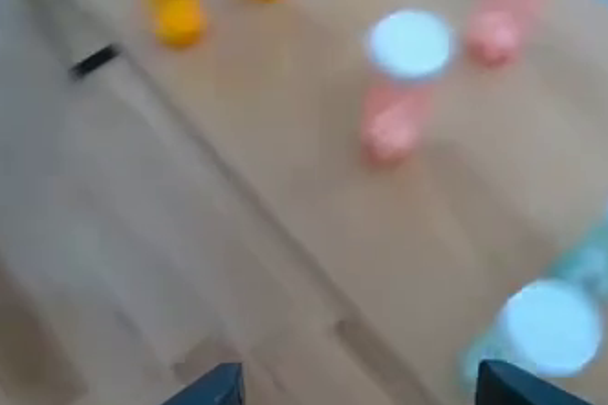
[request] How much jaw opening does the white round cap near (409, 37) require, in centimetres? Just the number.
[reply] 2.9
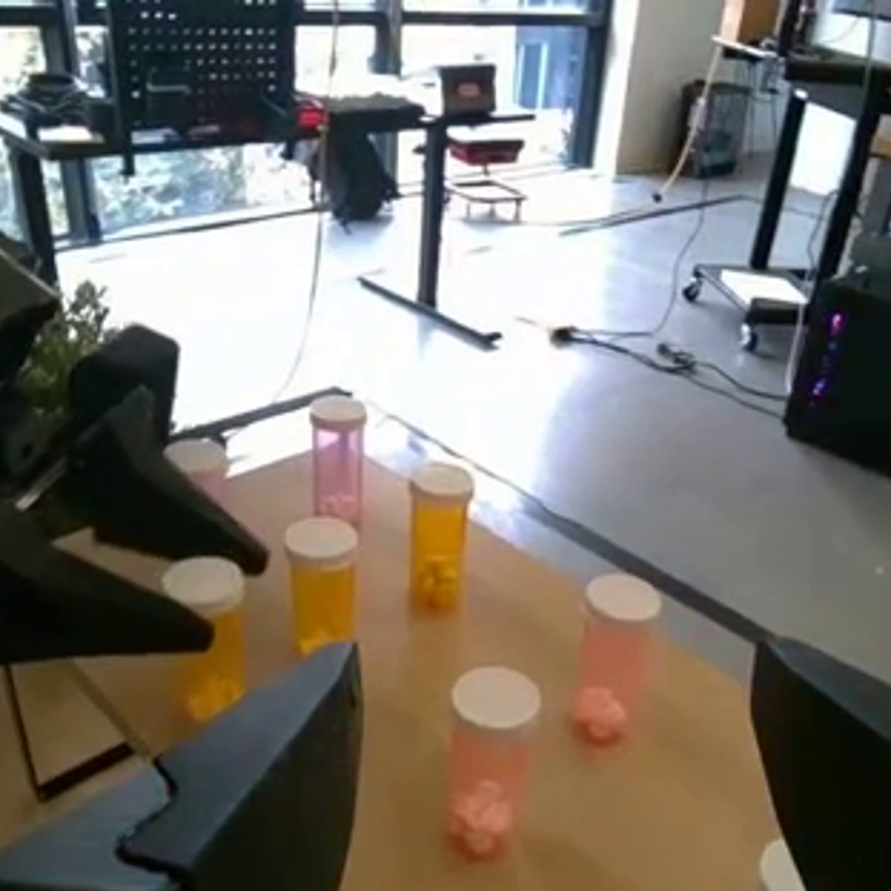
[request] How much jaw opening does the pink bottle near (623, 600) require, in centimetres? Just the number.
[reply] 2.4
